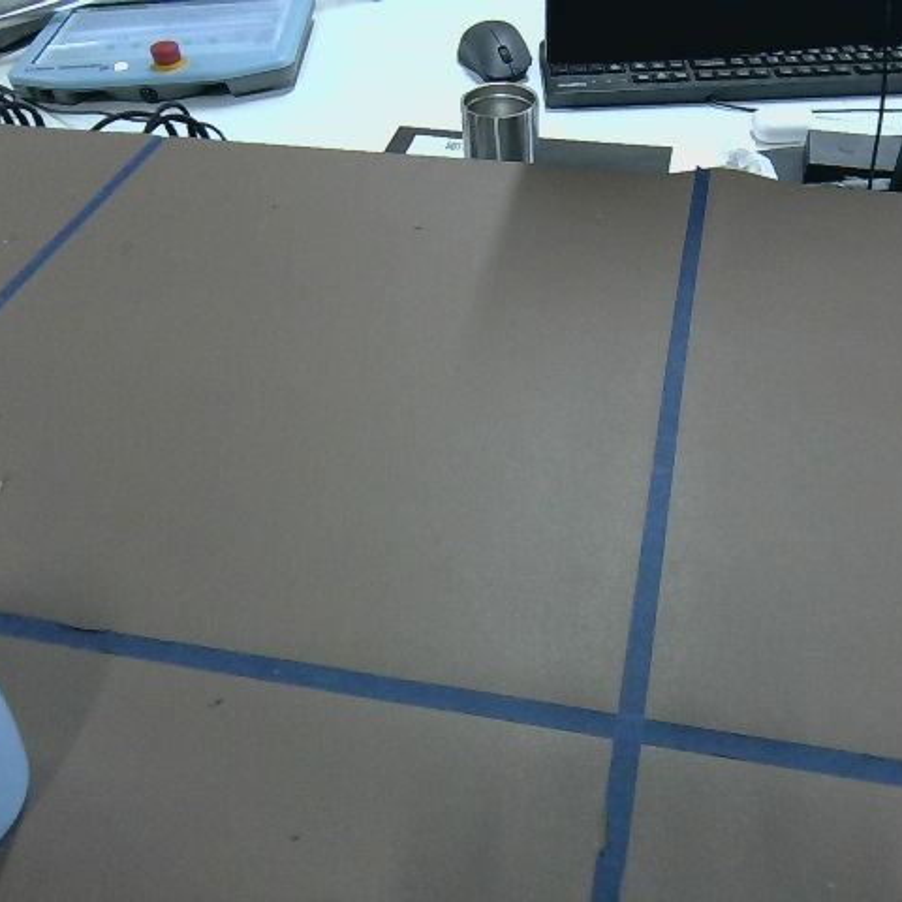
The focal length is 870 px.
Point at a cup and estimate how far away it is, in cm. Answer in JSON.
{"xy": [500, 111], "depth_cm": 62.9}
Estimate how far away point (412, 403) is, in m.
0.450
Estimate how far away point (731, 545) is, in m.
0.385
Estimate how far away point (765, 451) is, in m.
0.423
